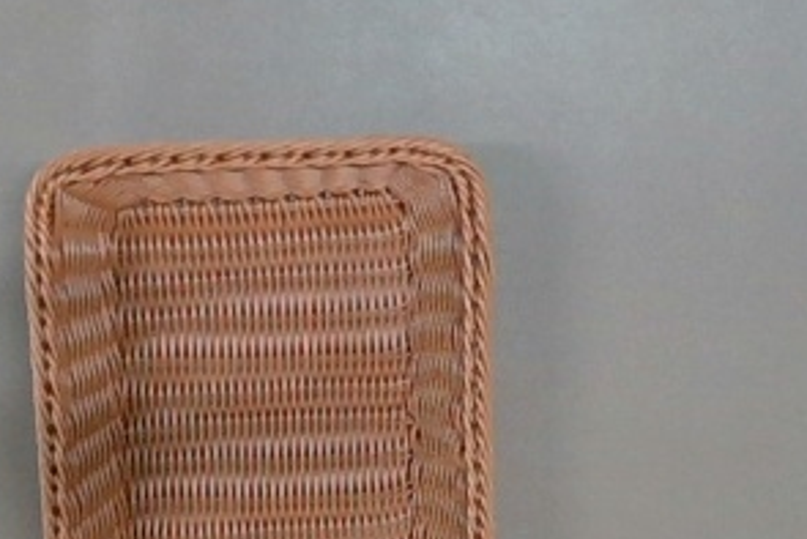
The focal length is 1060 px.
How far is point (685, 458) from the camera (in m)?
0.64
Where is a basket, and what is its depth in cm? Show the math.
Position in the image: (258, 316)
Opposite edges: (43, 456), (488, 437)
Size in the image = √((488 - 43)² + (456 - 437)²) = 445 px
Real size ≈ 24.0 cm
Depth = focal length × real size / size in the image = 1060 × 24.0 / 445 = 57.2 cm
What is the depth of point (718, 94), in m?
0.61
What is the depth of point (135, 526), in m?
0.63
